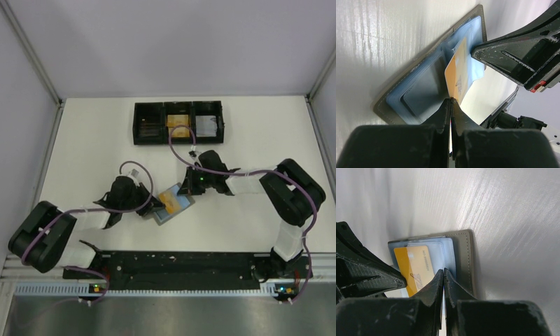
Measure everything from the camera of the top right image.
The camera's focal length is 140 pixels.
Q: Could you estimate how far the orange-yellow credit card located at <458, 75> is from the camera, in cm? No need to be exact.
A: I'd estimate 15 cm.
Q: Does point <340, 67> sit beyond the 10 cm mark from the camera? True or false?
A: False
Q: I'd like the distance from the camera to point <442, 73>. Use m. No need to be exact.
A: 0.14 m or so.
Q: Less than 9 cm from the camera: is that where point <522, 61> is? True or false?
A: False
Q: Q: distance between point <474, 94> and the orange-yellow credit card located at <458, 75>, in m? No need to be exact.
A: 0.11 m or so.
